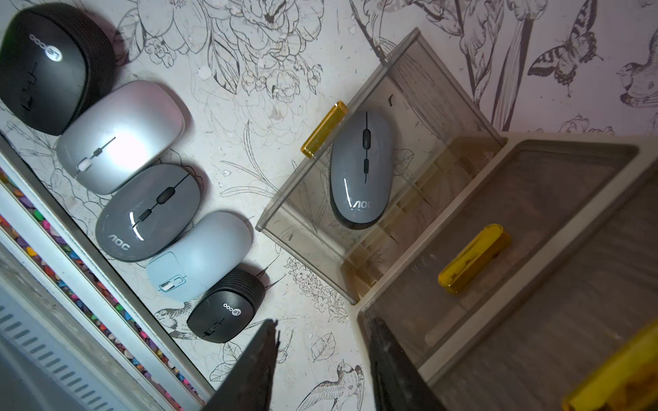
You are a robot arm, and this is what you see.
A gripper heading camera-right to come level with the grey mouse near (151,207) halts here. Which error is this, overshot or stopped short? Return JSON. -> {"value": "overshot"}
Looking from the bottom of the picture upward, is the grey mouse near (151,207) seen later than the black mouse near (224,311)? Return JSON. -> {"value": "yes"}
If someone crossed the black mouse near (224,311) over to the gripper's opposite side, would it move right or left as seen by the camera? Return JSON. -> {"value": "right"}
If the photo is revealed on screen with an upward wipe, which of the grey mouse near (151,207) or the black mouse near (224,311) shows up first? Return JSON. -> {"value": "the black mouse"}
